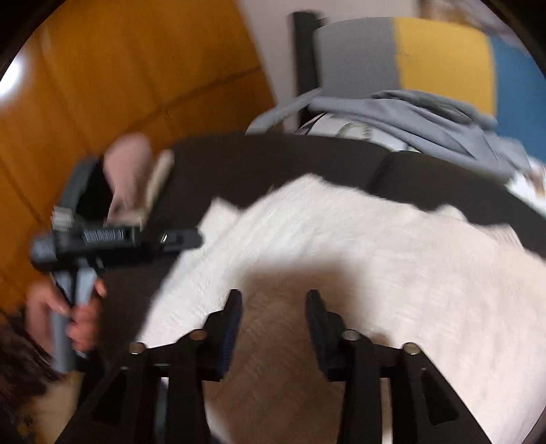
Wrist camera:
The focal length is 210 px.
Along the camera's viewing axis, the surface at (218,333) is 82 millimeters out.
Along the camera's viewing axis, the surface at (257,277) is 184 millimeters out.
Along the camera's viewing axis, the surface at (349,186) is 268 millimeters out.
